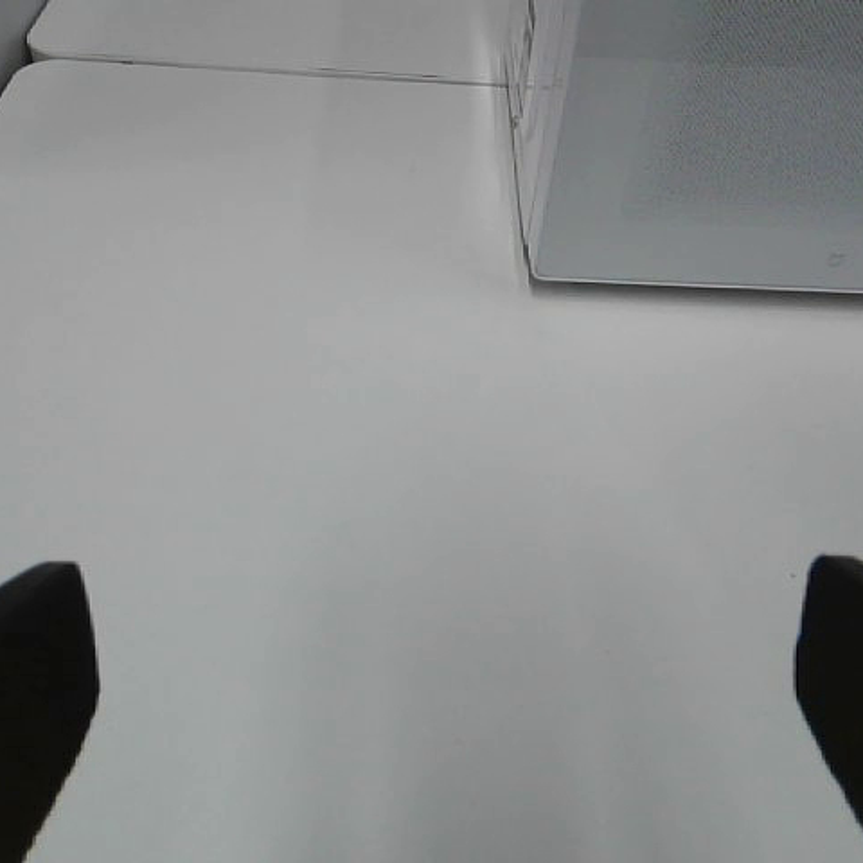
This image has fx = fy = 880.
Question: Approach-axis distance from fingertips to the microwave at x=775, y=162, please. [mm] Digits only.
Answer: 376

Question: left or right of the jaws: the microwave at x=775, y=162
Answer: right

